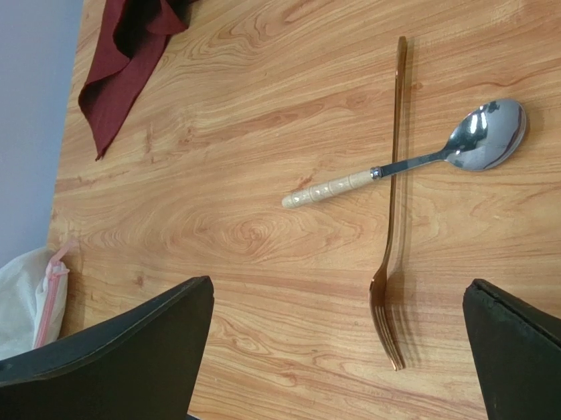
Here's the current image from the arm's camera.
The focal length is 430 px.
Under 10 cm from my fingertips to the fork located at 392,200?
no
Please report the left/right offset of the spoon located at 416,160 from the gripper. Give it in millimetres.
Around 49 mm to the right.
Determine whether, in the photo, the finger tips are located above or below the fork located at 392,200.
In the photo, the finger tips are below the fork located at 392,200.
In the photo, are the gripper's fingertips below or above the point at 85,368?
In the photo, the gripper's fingertips are above the point at 85,368.
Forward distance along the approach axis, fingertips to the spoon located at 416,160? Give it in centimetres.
Roughly 12.2 cm ahead of the tips.
